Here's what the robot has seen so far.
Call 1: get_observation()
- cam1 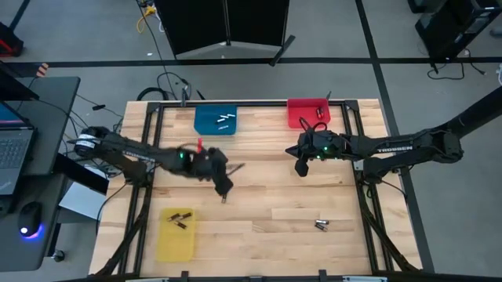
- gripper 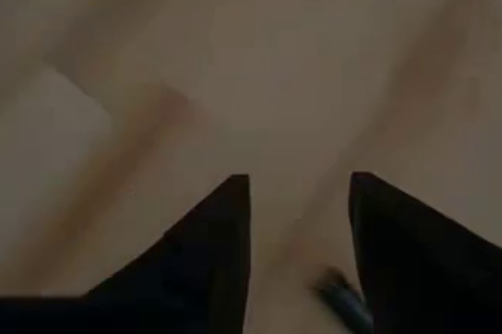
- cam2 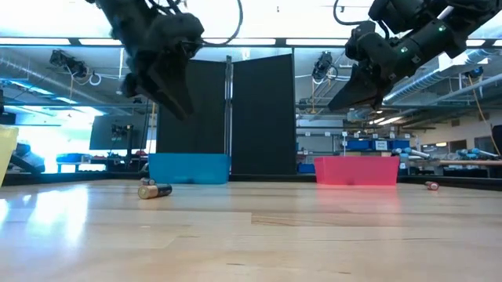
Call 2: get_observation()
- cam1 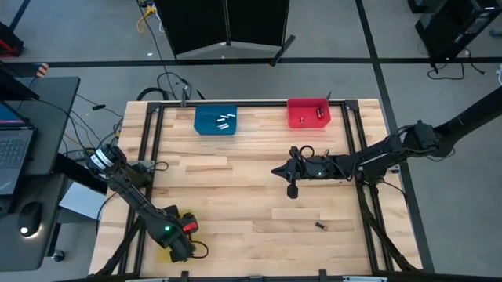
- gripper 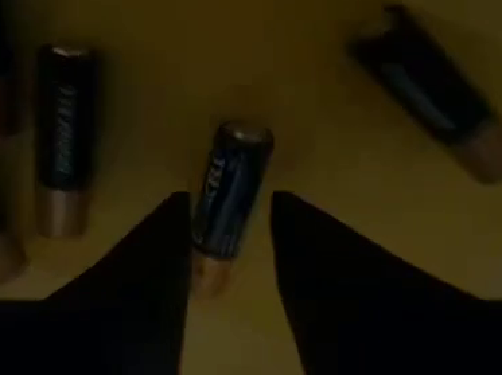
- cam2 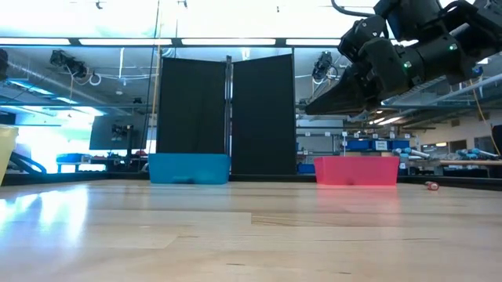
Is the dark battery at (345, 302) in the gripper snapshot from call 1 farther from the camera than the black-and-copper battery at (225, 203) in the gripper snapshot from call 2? yes
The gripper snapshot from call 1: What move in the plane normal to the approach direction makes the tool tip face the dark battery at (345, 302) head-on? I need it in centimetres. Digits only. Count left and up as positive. [-2.8, -9.6]
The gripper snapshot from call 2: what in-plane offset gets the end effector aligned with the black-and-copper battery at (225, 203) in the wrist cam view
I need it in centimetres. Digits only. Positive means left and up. [0.1, 0.3]
